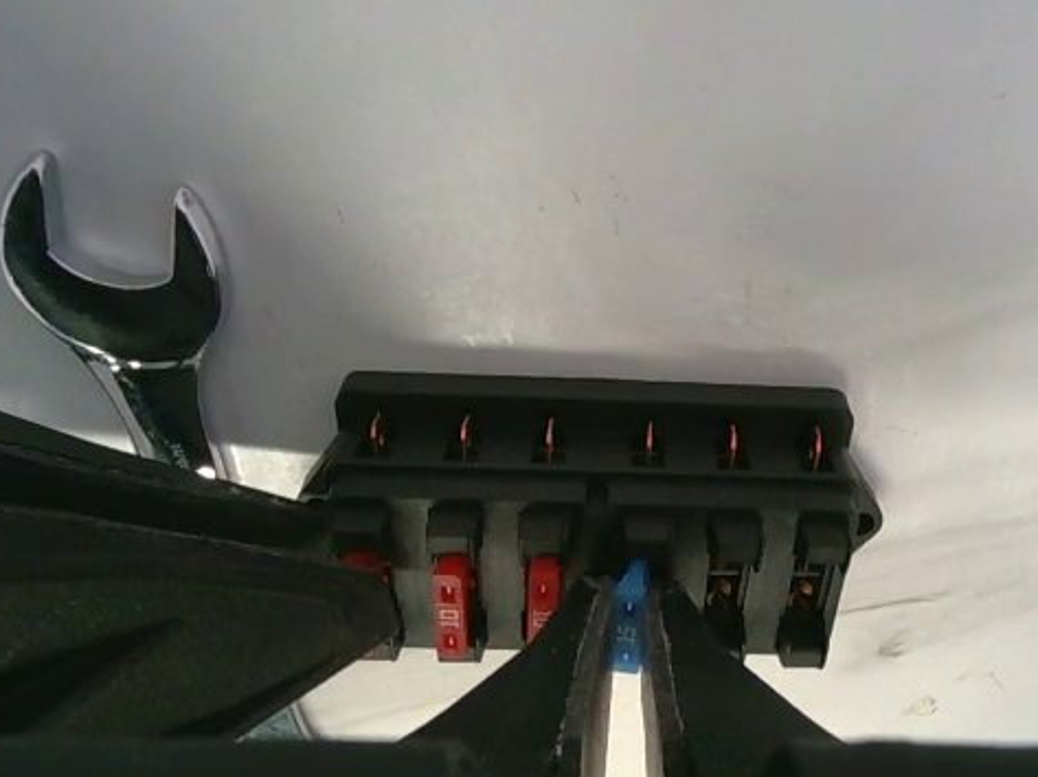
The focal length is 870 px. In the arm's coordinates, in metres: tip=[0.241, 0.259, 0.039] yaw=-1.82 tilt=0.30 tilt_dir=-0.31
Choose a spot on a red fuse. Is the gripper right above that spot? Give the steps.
Red fuse: at (453, 576)
Going straight down, the gripper lands at: (610, 597)
Error right in the image ≈ -0.025 m
Error up in the image ≈ 0.007 m
Image right, in the arm's axes = (cos(yaw), sin(yaw)) = (cos(-1.82), sin(-1.82)) = (-0.247, -0.969)
Image up, in the arm's axes = (-sin(yaw), cos(yaw)) = (0.969, -0.247)
Move = error right · image right + error up · image up = -0.025 · (-0.247, -0.969) + 0.007 · (0.969, -0.247) = (0.013, 0.022) m
Target = tip + move = (0.241, 0.259) + (0.013, 0.022) = (0.254, 0.281) m
Distance to move = √(0.013² + 0.022²) = 0.026 m
Lined up (within 0.02 m)? 0.026 ≥ 0.02, so no
